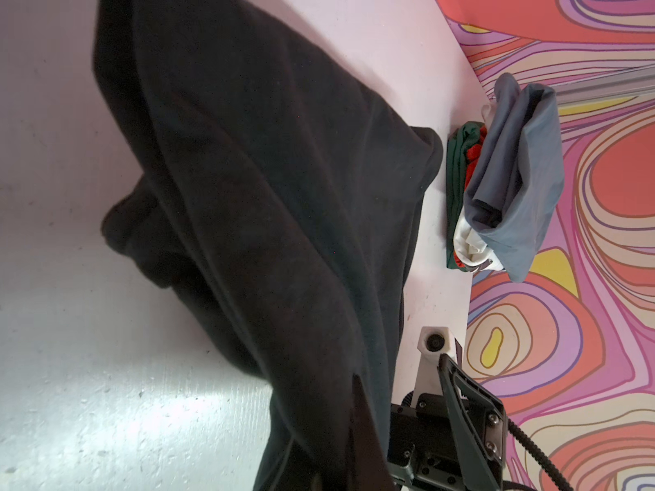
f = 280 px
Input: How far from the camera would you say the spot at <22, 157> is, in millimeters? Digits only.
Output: 99
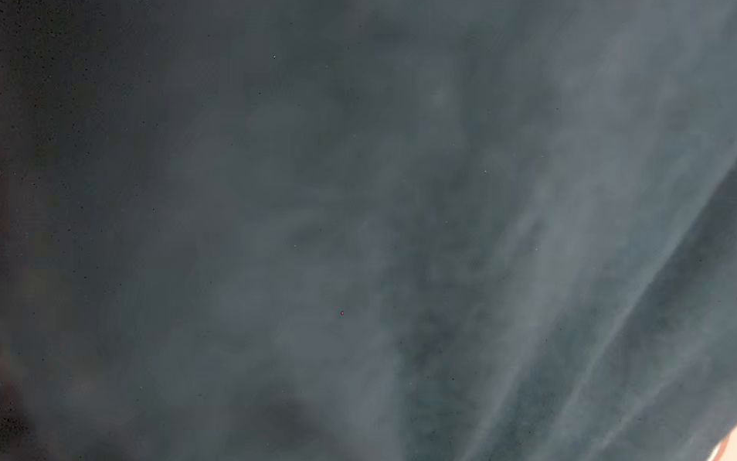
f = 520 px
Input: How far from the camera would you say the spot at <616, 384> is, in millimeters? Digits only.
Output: 105
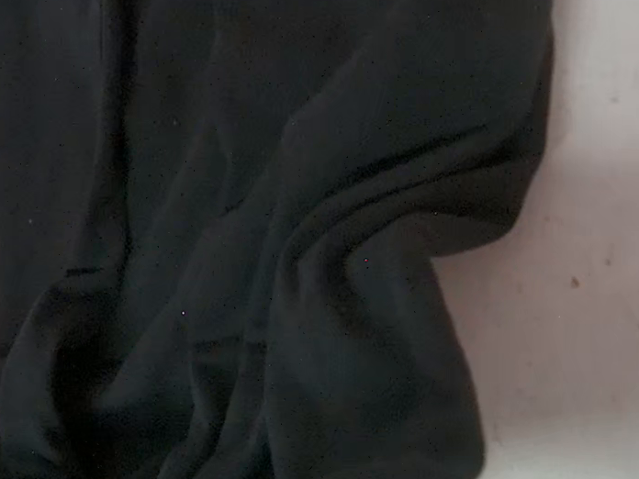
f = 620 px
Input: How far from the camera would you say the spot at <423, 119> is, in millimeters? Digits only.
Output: 163
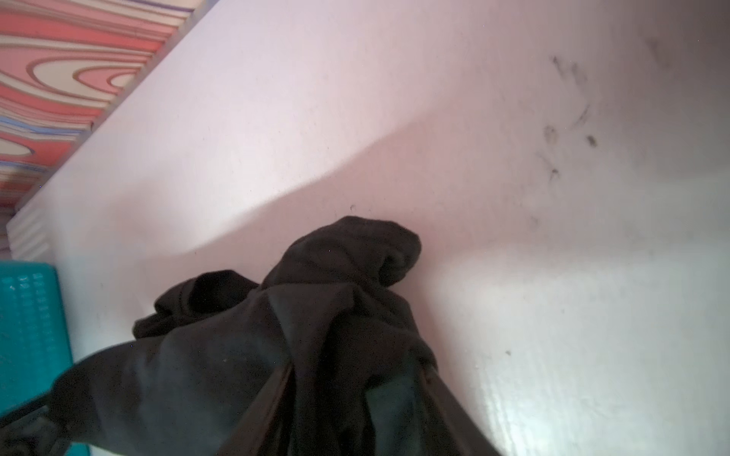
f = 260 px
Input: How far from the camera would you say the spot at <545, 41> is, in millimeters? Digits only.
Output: 112
